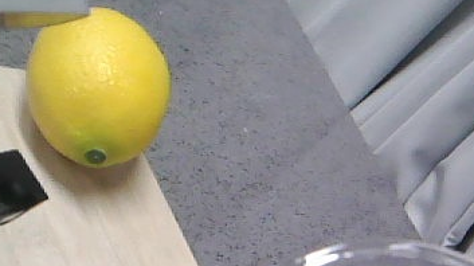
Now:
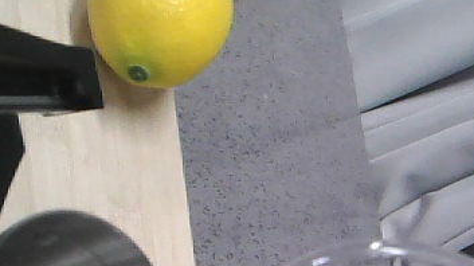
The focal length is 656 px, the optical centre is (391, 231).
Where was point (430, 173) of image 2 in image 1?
[435, 143]
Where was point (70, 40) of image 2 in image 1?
[27, 149]
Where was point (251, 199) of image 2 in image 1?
[263, 230]
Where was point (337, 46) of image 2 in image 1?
[305, 55]
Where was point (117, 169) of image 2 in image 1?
[113, 250]
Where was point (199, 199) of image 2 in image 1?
[209, 249]
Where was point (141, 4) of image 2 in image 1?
[72, 92]
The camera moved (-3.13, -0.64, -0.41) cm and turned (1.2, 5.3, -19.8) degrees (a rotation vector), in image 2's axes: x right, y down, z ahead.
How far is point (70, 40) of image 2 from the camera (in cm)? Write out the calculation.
In image 1: (27, 149)
Lens distortion: small
Corrected for the turn = (27, 149) rotated by (-1.2, -5.3, 19.8) degrees = (-3, 23)
Parallax in x = -3 - 70 = -73 px
Pixels from centre = -3 - 391 = -394 px
Depth = (focal length · move right - pixels from centre · move ahead) / parallax = (656 · (-3.13) - (-394) · (-0.41)) / (-73) = (-2053.28 - 161.54) / (-73) = -2214.82 / (-73) = 30.3 cm
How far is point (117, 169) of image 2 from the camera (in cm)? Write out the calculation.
In image 1: (113, 250)
Lens distortion: small
Corrected for the turn = (113, 250) rotated by (-1.2, -5.3, 19.8) degrees = (48, 154)
Parallax in x = 48 - 117 = -69 px
Pixels from centre = 48 - 391 = -343 px
Depth = (focal length · move right - pixels from centre · move ahead) / parallax = (656 · (-3.13) - (-343) · (-0.41)) / (-69) = (-2053.28 - 140.63) / (-69) = -2193.91 / (-69) = 31.8 cm
